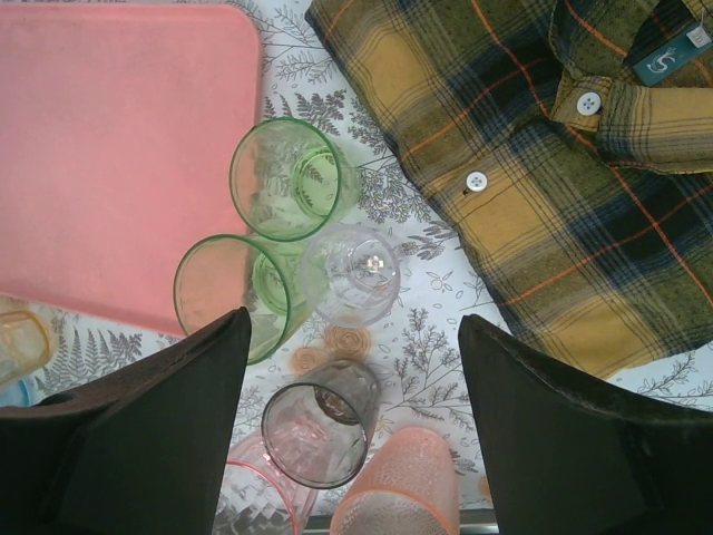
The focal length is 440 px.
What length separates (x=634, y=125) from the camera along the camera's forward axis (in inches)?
9.49

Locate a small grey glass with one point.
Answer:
(323, 429)

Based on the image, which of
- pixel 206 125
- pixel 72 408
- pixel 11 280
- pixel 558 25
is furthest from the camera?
pixel 11 280

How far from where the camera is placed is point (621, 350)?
0.859 feet

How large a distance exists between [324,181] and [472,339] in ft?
0.744

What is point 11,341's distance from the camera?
400 millimetres

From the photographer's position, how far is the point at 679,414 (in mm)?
65

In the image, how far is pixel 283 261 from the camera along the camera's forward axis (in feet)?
0.855

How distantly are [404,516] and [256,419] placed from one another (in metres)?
0.180

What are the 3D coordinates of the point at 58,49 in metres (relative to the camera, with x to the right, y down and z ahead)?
(-0.267, -0.192, 0.386)

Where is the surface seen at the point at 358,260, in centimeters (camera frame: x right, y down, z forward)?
(0.0, -0.4, 33.1)

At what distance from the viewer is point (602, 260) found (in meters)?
0.260

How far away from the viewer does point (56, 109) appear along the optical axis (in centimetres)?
39.6

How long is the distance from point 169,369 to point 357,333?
25.7 centimetres

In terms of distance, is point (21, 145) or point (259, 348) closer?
point (259, 348)

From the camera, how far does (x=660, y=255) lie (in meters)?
0.246

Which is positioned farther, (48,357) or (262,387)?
(48,357)

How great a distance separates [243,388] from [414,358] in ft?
0.515
